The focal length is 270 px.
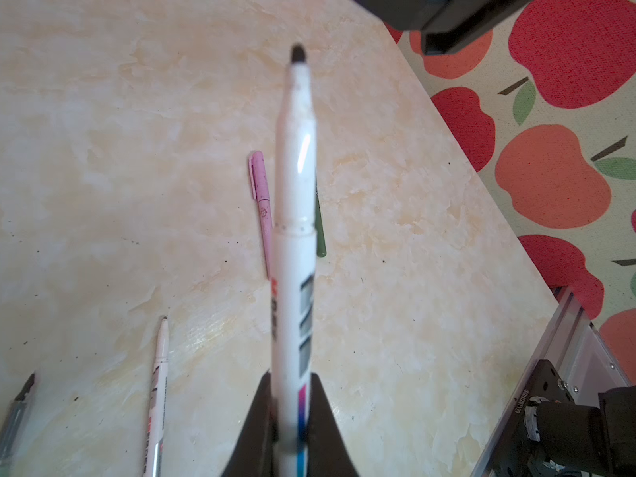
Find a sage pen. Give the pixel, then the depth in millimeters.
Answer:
[11,416], 140 millimeters

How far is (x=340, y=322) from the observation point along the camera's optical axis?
28.7cm

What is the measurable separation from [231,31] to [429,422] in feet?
1.67

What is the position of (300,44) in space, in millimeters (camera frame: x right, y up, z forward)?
(-29, 288, 417)

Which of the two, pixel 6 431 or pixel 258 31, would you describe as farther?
pixel 258 31

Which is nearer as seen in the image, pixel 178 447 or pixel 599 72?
pixel 178 447

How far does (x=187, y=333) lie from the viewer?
0.687 feet

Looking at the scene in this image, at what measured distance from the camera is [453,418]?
32.3 centimetres

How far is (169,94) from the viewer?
0.27 meters

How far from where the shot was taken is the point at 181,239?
230 mm

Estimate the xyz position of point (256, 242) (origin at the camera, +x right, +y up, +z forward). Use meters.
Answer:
(-0.064, -0.003, 0.268)

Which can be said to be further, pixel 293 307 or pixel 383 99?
pixel 383 99

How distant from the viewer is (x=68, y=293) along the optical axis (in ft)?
0.58

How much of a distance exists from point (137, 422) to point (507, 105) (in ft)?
2.31

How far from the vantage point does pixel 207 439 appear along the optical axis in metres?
0.20

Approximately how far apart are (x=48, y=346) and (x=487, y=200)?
25.21 inches

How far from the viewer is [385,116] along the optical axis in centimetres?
46.7

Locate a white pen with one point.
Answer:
(293, 247)

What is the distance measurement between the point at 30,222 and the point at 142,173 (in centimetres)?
8.7
